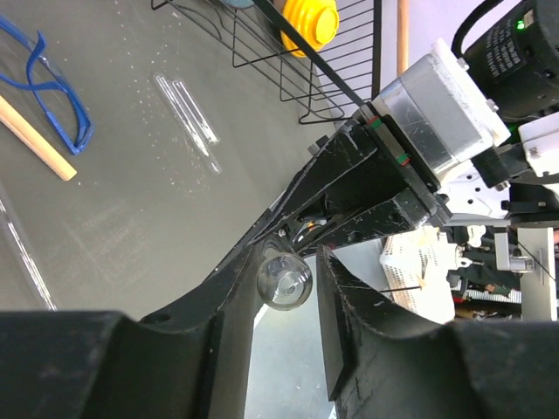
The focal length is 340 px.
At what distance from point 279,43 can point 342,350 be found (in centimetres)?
64.7

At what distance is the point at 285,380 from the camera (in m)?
0.601

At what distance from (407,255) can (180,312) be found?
939 millimetres

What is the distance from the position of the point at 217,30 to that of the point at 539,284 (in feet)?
3.238

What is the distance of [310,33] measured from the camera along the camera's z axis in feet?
1.880

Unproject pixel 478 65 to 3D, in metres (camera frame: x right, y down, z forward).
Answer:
(0.108, -0.080, 0.188)

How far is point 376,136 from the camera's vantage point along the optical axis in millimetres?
181

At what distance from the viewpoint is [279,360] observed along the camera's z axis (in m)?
0.589

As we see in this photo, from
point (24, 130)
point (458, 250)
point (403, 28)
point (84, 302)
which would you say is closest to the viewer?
point (24, 130)

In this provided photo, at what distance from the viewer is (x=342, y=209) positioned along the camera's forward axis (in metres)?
0.227

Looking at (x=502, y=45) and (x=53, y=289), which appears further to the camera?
(x=53, y=289)

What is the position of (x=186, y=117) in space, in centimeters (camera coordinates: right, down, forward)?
(-12.9, -12.3, 45.2)

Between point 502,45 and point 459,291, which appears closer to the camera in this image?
point 502,45

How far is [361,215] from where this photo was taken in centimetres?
20.1

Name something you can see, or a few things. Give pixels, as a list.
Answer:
- blue safety glasses (52, 87)

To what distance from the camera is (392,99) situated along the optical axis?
5.25 inches

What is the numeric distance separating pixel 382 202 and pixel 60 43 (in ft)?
1.128

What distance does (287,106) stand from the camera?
64.4cm
